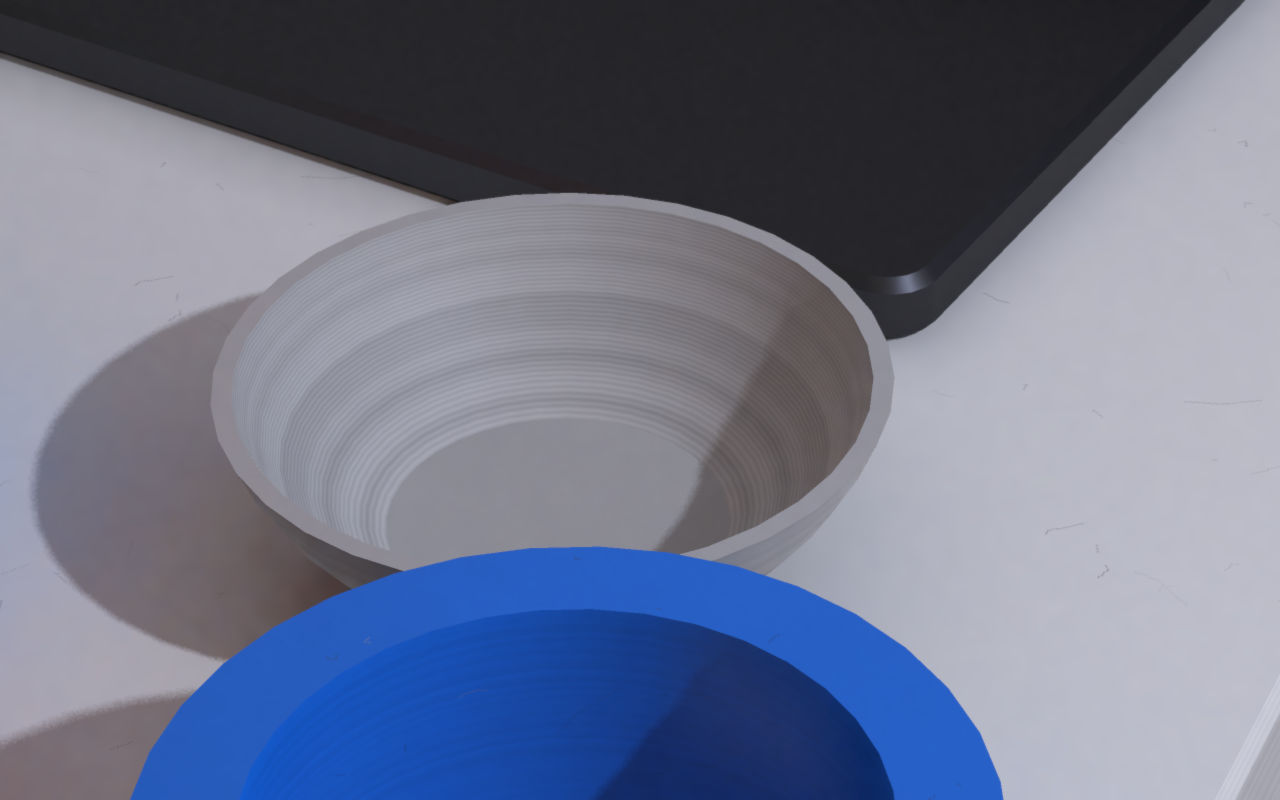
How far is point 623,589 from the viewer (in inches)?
17.06

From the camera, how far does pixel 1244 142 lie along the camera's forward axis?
1.999ft

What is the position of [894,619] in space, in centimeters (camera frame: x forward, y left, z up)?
(50.4, -3.7, -3.2)

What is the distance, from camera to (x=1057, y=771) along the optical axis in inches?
18.76

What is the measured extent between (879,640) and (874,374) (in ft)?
0.274

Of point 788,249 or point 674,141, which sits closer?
point 788,249

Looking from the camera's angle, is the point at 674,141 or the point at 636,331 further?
the point at 674,141

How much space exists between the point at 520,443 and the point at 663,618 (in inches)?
4.27

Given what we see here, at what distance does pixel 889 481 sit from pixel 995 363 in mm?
36

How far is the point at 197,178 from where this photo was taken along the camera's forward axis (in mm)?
605

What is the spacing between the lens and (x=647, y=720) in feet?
1.441

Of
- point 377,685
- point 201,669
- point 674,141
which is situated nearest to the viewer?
point 377,685

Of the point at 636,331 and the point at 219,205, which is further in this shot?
the point at 219,205

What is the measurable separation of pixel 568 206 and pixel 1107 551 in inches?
3.89

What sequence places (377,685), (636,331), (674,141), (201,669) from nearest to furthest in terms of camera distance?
(377,685) < (201,669) < (636,331) < (674,141)

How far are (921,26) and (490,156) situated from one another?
0.086 meters

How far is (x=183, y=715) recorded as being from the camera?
41.5cm

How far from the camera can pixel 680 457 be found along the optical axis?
530mm

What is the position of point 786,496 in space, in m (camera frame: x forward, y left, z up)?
(0.510, -0.021, -0.014)

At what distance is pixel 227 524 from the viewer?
1.720 feet

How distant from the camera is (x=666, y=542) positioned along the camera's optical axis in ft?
1.682

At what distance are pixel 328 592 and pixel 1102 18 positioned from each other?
195 mm

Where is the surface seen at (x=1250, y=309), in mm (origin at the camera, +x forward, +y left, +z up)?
(567, -99, 15)
